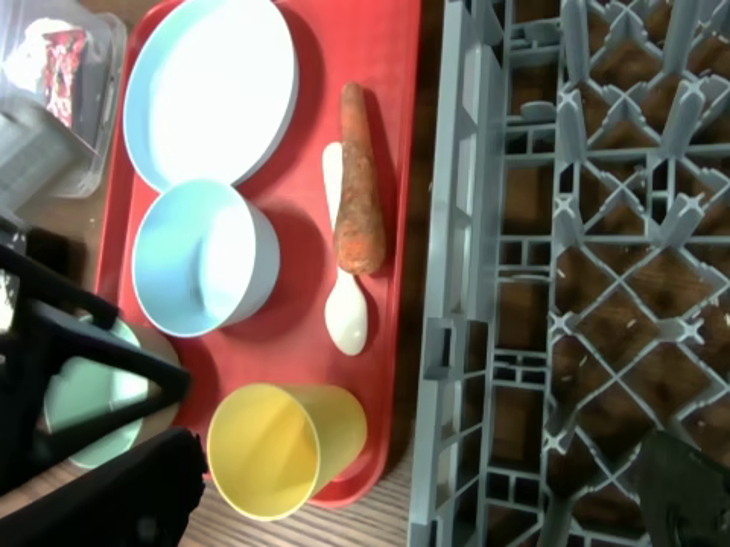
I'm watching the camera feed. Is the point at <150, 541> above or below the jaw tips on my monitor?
Below
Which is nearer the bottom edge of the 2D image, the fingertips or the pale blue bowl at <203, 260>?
The fingertips
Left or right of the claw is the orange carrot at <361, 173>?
left
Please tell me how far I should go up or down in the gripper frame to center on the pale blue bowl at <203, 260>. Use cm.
9.0 down
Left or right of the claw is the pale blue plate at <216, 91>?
left
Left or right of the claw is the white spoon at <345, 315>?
left
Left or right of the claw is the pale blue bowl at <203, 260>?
left
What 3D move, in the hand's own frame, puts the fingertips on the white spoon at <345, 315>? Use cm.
5.2 left, 10.3 down and 23.5 forward
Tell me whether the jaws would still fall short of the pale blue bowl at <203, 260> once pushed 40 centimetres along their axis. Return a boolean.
False
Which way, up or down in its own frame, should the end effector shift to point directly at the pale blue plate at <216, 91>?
up
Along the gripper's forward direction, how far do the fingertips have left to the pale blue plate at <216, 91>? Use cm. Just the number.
37.8
